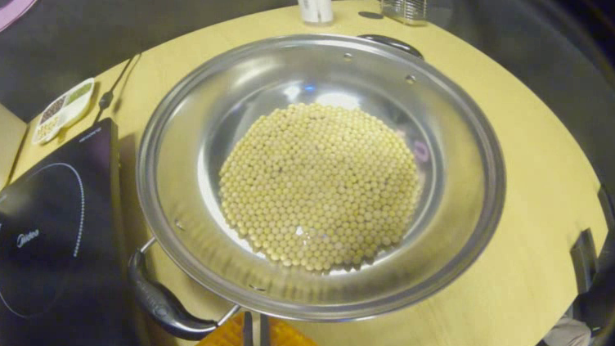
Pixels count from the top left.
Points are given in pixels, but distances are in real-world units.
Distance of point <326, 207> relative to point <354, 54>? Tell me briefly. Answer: ~17.6 cm
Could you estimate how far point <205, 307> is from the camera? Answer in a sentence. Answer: I'd say 17.3 cm.
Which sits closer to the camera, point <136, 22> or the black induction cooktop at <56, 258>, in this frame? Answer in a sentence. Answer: The black induction cooktop at <56, 258> is in front.
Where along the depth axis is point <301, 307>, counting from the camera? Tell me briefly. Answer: 12.4 cm or so.
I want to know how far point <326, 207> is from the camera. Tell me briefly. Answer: Depth: 20.9 cm.
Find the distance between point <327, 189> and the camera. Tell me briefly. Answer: Around 21.8 cm.
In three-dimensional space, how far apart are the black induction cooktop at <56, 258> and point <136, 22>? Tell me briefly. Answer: approx 53.2 cm
